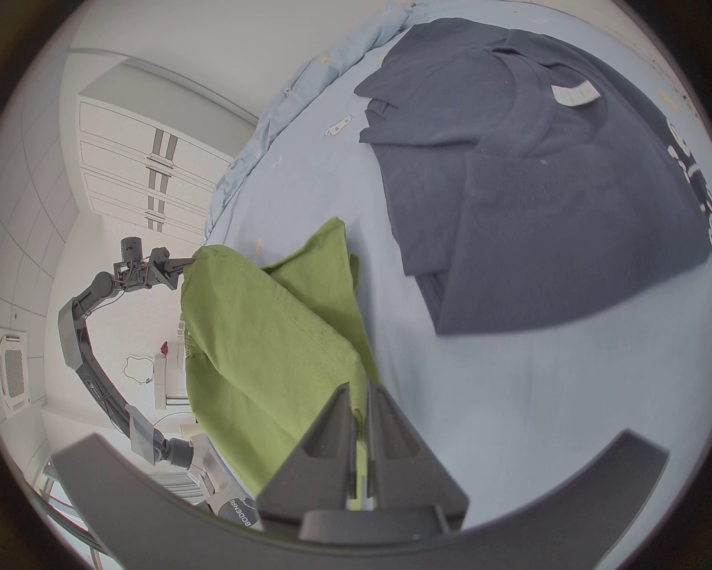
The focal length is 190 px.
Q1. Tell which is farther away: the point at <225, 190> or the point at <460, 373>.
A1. The point at <225, 190>

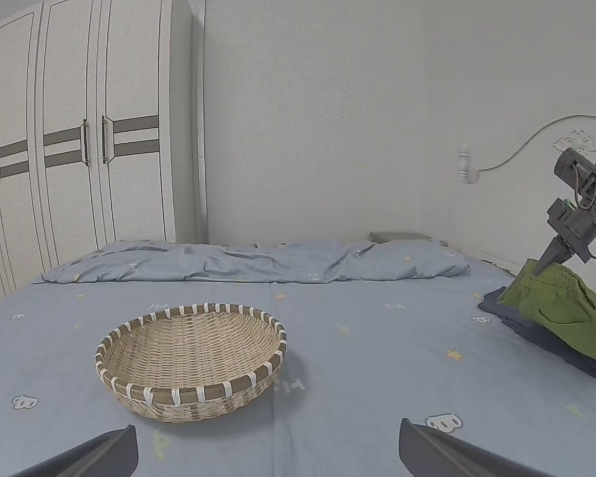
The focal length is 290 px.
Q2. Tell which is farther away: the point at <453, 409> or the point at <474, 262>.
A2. The point at <474, 262>

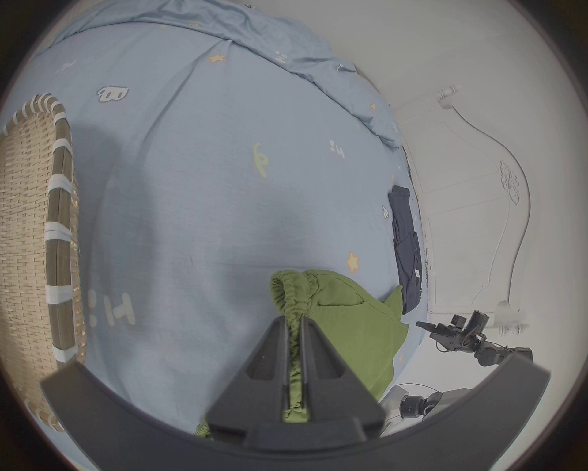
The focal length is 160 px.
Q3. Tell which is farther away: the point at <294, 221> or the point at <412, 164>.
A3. The point at <412, 164>

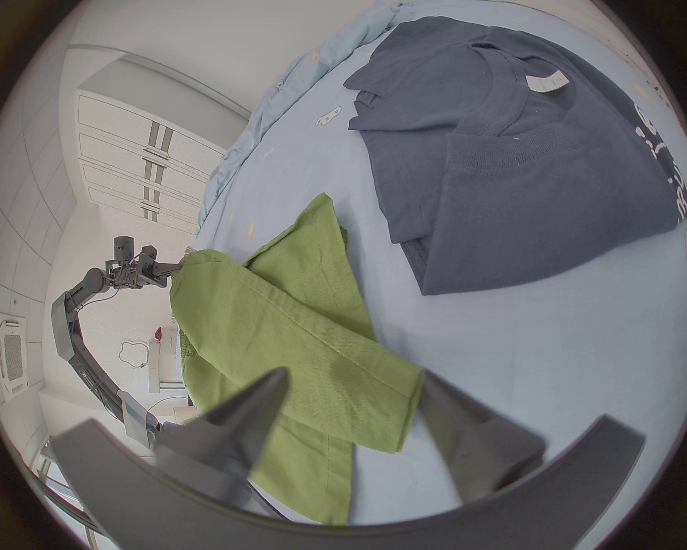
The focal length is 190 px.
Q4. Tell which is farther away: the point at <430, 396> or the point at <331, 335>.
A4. The point at <331, 335>

